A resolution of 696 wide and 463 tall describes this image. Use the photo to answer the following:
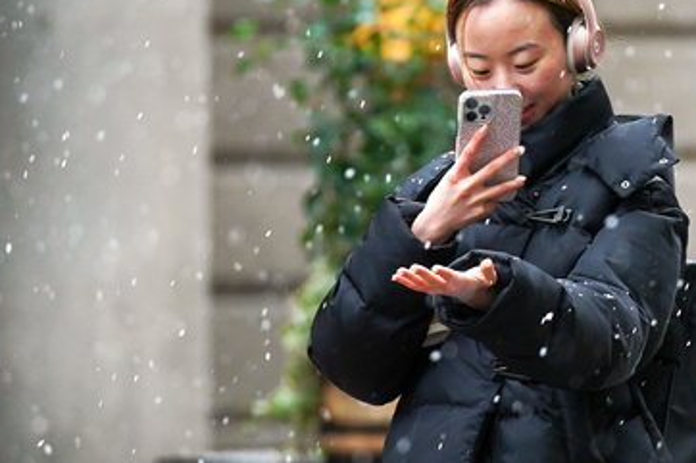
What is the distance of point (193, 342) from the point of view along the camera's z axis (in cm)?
2247

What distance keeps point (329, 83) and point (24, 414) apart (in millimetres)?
6867

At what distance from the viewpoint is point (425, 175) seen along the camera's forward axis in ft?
27.3

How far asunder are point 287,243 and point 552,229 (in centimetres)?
1639

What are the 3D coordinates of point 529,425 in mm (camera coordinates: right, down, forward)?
(228, 244, 8012)

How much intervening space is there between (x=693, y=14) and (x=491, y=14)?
16.9 metres

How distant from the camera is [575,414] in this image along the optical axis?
7.99 m

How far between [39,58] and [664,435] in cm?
1411

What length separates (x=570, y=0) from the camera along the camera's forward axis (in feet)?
26.7

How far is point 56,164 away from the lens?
22.2 meters

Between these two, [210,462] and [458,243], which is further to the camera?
[210,462]

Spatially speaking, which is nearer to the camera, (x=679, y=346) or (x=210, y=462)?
(x=679, y=346)

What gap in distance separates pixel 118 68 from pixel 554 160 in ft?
46.2

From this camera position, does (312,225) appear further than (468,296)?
Yes

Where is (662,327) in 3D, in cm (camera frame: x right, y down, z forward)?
(40, 12, 807)

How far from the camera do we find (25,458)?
2215 centimetres

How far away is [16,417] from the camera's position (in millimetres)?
22196

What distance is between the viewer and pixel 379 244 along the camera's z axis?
7.98 metres

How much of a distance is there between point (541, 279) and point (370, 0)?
311 inches

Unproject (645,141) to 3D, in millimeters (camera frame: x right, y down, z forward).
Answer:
(381, -116, 8193)

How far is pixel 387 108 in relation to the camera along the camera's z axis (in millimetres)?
14963
